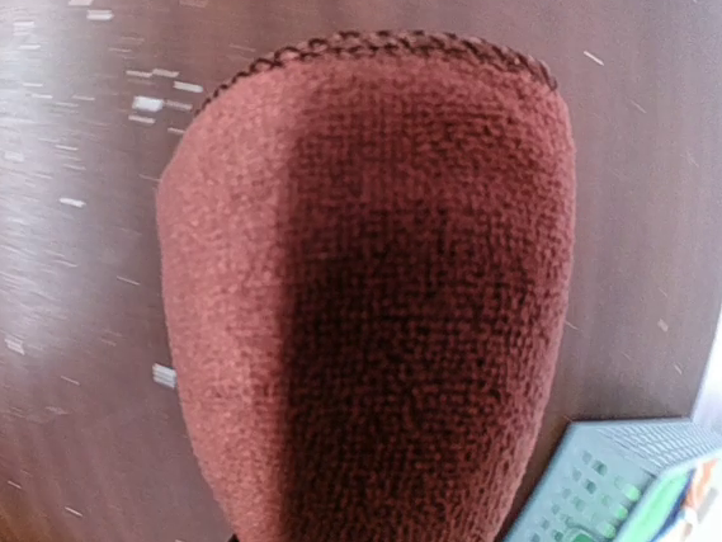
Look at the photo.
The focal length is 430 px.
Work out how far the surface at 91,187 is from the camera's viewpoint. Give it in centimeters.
13 centimeters.
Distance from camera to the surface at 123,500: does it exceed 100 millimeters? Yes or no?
Yes.
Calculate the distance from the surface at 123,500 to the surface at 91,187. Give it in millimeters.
144 millimeters.
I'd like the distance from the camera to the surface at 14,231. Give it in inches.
5 inches.
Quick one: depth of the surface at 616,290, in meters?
0.26 meters.
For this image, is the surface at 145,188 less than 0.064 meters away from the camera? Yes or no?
No.
